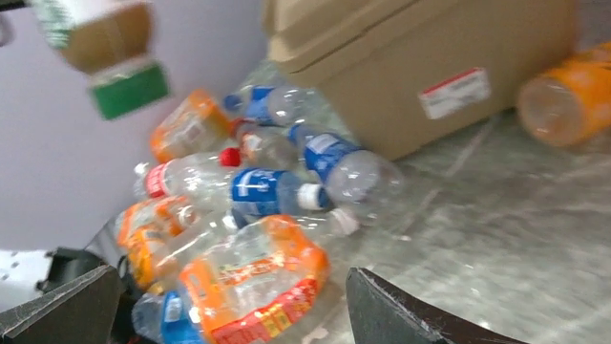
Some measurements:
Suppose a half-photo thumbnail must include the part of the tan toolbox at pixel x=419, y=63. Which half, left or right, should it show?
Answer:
Right
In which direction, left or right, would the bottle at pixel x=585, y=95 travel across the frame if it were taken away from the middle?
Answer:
Right
